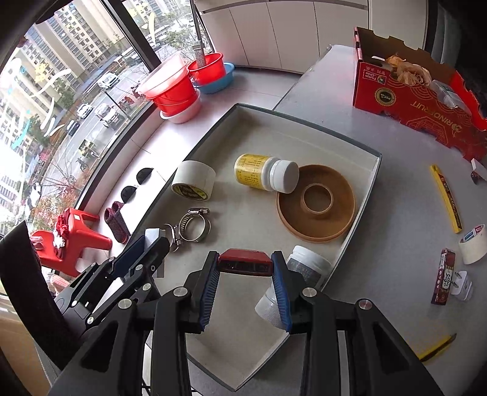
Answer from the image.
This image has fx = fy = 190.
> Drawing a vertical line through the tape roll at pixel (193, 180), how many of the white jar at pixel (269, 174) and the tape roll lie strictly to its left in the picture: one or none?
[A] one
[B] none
[B] none
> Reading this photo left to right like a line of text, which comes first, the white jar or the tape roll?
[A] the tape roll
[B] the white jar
[A] the tape roll
